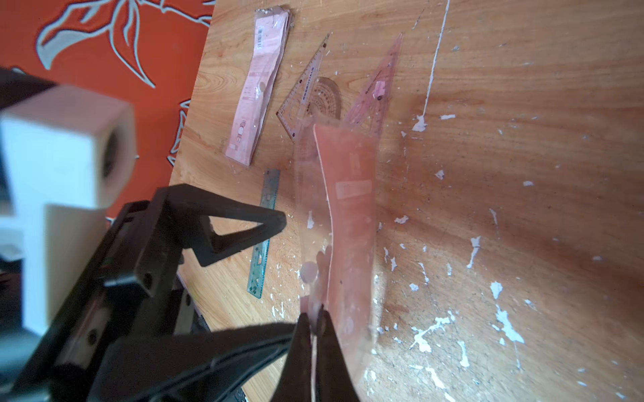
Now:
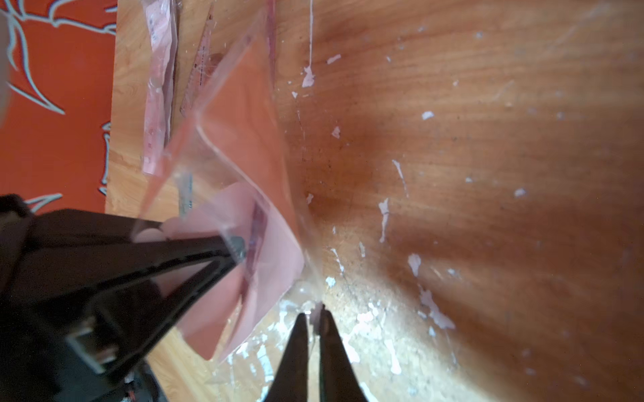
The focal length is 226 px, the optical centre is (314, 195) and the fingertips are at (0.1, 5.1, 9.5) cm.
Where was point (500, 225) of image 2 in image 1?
[576, 277]
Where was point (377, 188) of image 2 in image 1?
[471, 226]
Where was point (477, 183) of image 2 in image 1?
[562, 244]
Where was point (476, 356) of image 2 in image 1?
[537, 365]
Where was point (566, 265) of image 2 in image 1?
[624, 316]
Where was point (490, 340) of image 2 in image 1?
[552, 356]
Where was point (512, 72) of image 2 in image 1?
[607, 172]
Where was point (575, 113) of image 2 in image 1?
out of view
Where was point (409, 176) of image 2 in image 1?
[503, 224]
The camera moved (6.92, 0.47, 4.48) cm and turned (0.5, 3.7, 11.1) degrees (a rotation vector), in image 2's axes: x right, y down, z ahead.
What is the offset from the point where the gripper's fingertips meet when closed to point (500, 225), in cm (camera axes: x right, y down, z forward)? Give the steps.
Match in image 1: (576, 277)
Lens distortion: small
Without the rotation = (576, 277) rotated by (-0.5, -3.7, -11.1) degrees = (555, 226)
Disparity in x = 555 − 500 = 55 px
Pixels from centre = 555 − 314 = 241 px
Depth = (focal length × move right − pixels from centre × move ahead) / disparity = (226 × 6.92 − 241 × 4.48) / 55 = (1563.92 − 1079.68) / 55 = 484.24 / 55 = 8.8 cm
Right of the camera = (x − centre x) × depth / focal length = (500 − 314) × 8.8 / 226 = 7.2 cm
Down from the camera = (y − centre y) × depth / focal length = (225 − 195) × 8.8 / 226 = 1.2 cm
Offset = (right, down, depth) − fingertips = (7.2, 1.2, 8.8) − (0.1, 5.1, 9.5) = (7.1, -3.9, -0.7) cm
Between the fingers? no
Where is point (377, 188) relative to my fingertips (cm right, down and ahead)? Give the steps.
Match in image 1: (471, 226)
Lens distortion: small
Without the rotation = (471, 226) rotated by (-0.5, -3.7, -11.1) degrees = (453, 198)
Disparity in x = 453 − 377 = 76 px
Pixels from centre = 453 − 314 = 139 px
Depth = (focal length × move right − pixels from centre × move ahead) / disparity = (226 × 6.92 − 139 × 4.48) / 76 = (1563.92 − 622.72) / 76 = 941.2 / 76 = 12.4 cm
Right of the camera = (x − centre x) × depth / focal length = (377 − 314) × 12.4 / 226 = 3.5 cm
Down from the camera = (y − centre y) × depth / focal length = (188 − 195) × 12.4 / 226 = -0.4 cm
Offset = (right, down, depth) − fingertips = (3.5, -0.4, 12.4) − (0.1, 5.1, 9.5) = (3.4, -5.5, 2.9) cm
Between the fingers? no
